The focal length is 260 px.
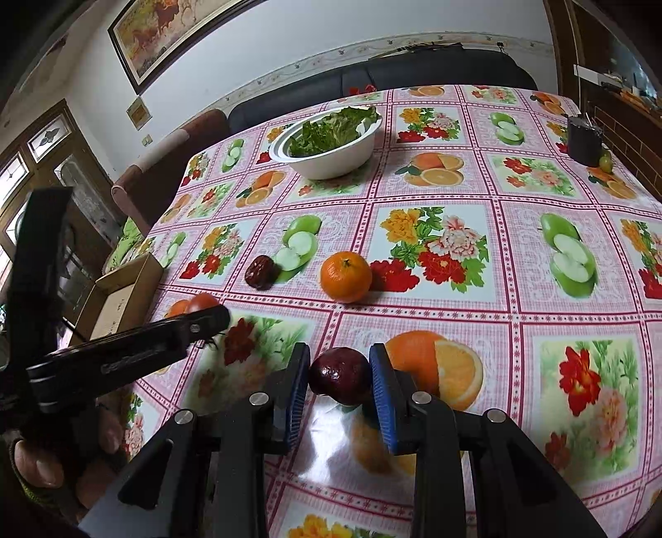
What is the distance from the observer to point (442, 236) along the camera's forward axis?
7.48 inches

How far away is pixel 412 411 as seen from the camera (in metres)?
0.072

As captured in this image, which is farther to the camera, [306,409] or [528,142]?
[528,142]

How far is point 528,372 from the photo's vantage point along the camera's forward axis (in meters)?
0.109

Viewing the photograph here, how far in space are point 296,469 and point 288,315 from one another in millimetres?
113

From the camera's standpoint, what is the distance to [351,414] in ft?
0.435

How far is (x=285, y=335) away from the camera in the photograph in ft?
0.594

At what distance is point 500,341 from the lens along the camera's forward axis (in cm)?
12.8

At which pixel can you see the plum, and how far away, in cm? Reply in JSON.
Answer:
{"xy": [339, 375], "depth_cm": 10.5}

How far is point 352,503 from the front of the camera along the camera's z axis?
0.098 m

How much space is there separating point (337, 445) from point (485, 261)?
0.518 ft

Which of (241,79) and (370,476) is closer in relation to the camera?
(370,476)

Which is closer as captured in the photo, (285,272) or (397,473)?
(397,473)

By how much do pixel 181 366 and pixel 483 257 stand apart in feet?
0.885

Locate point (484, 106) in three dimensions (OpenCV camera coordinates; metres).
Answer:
(0.232, -0.281, 0.279)

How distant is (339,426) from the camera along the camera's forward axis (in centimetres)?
13.0

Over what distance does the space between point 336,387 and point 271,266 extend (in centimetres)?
14.1

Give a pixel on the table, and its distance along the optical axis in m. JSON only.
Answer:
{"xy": [513, 231], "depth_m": 0.168}

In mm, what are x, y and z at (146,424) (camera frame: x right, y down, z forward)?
(-180, 131, 161)

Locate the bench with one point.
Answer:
(441,72)
